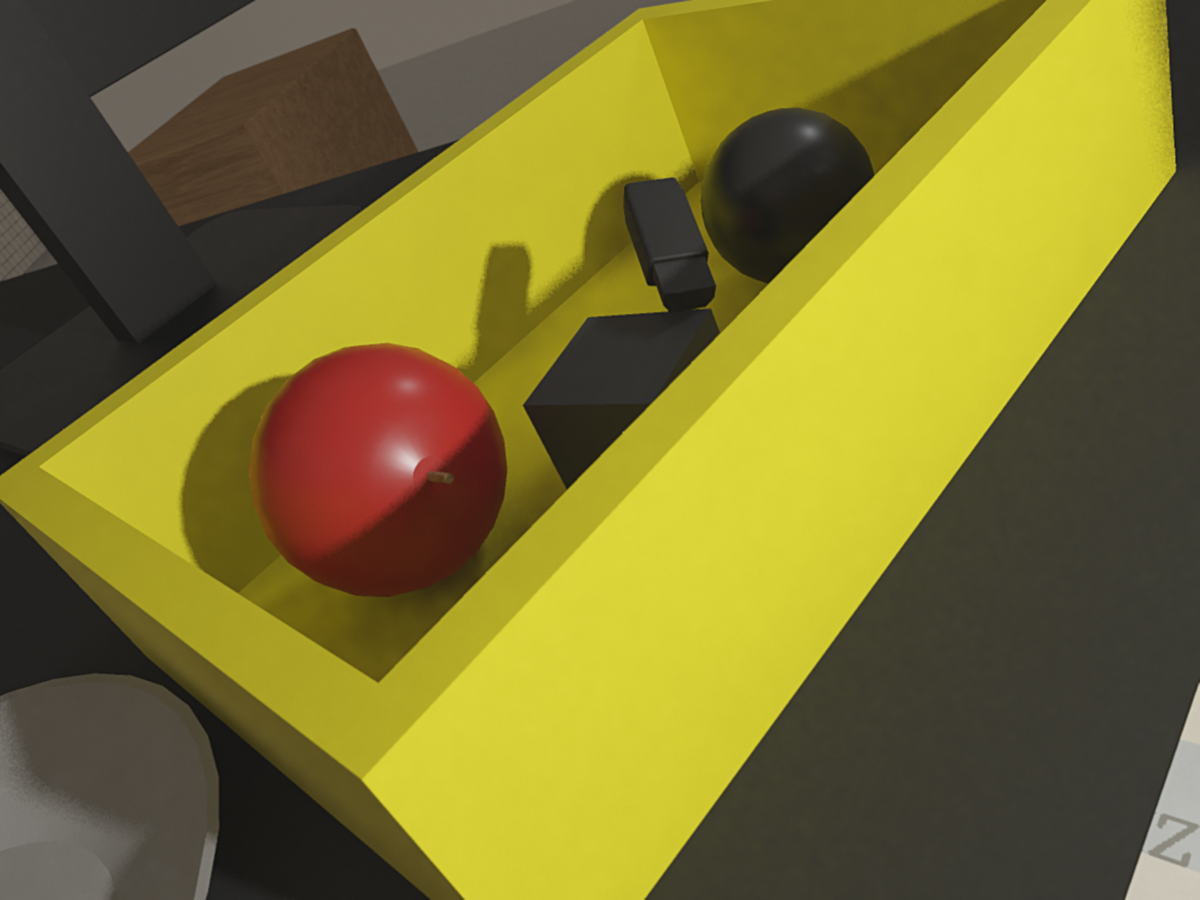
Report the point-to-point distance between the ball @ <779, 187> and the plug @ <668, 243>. ~5.0 cm
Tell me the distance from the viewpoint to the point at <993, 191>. ~24.6 cm
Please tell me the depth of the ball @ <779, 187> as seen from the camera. ~31.3 cm
